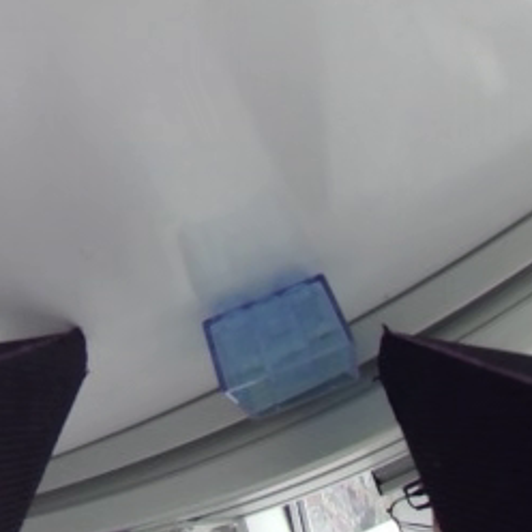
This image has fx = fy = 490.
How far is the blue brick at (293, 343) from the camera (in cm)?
11.4
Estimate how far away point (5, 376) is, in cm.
7.2
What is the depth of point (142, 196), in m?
0.086
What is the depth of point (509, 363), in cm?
6.4
